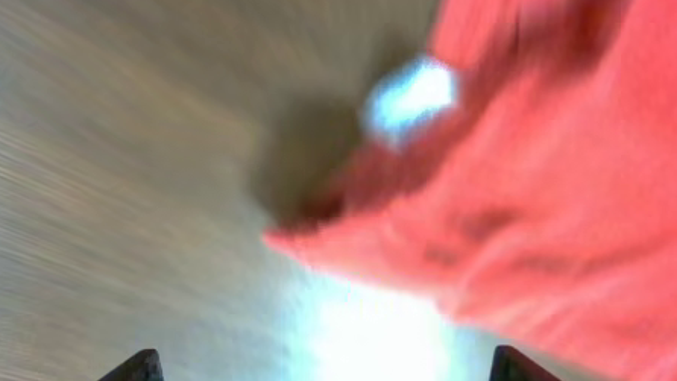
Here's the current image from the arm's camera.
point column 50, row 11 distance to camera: 0.173 meters.
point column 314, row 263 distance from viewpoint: 0.227 meters.
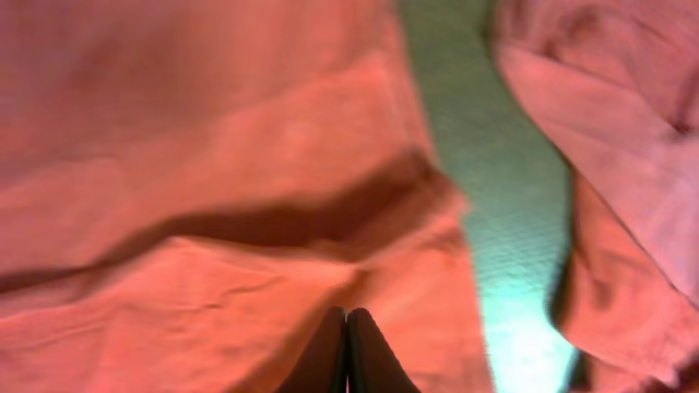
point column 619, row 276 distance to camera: 0.192 meters.
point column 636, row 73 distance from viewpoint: 0.182 meters.
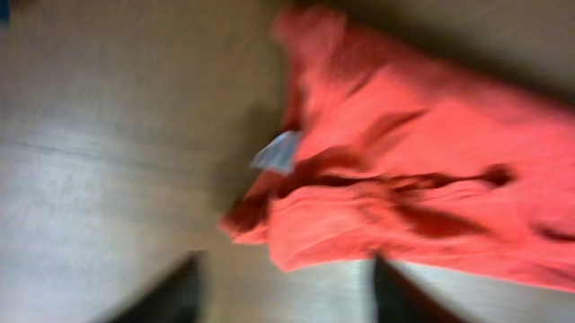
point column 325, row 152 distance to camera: 0.183 meters.
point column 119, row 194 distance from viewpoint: 0.221 meters.
